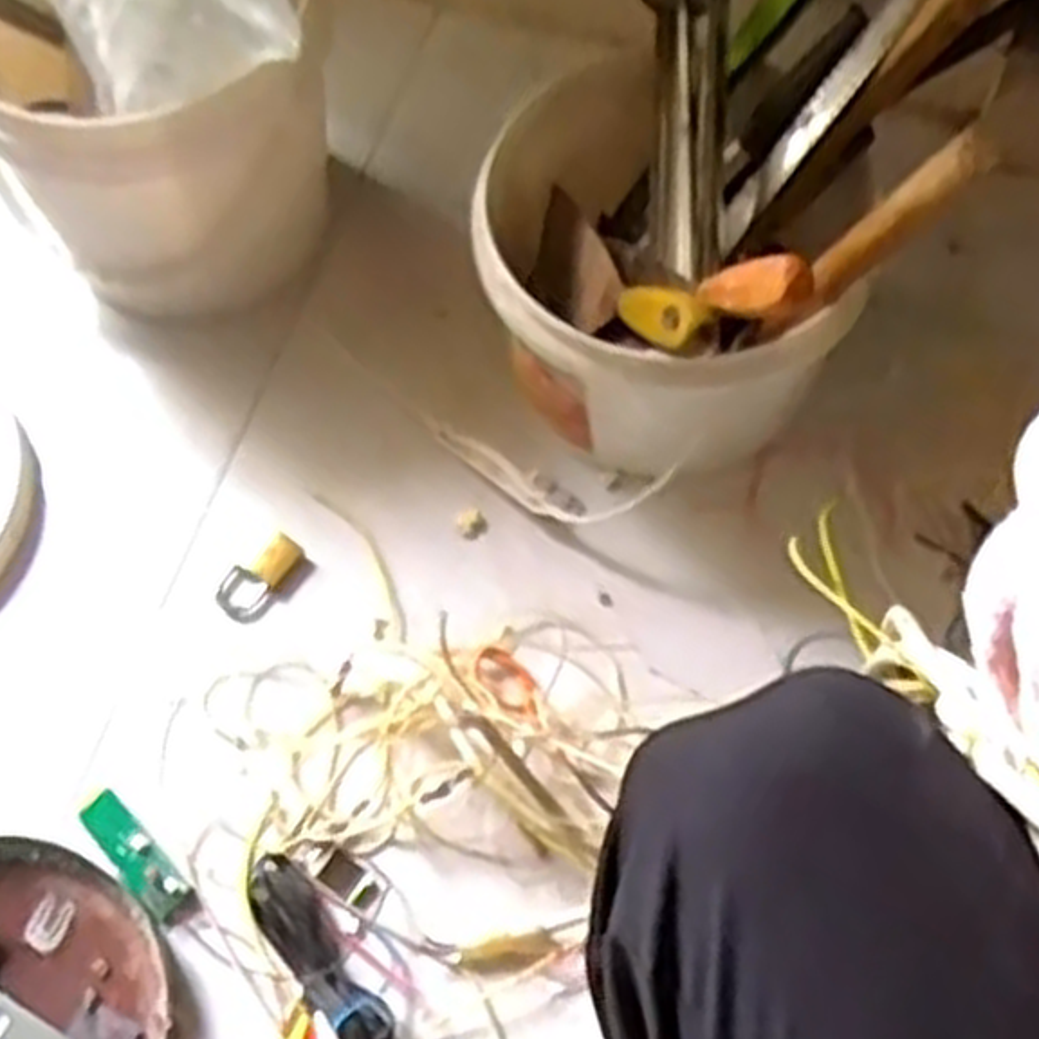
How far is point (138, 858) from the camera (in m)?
0.764
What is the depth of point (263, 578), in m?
0.842
